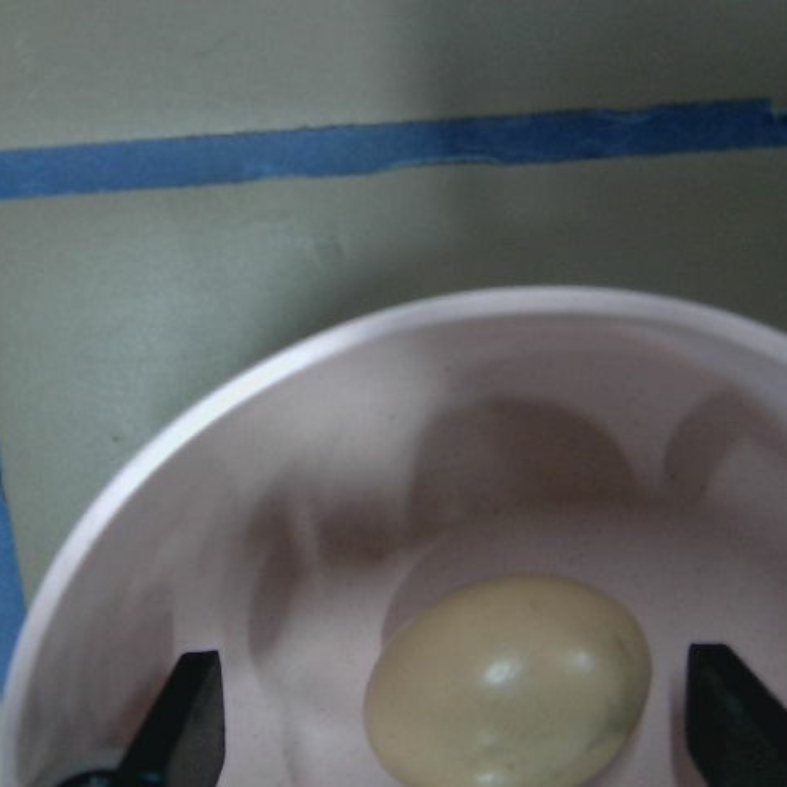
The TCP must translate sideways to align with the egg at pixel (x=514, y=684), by 0.4 inches to the right.
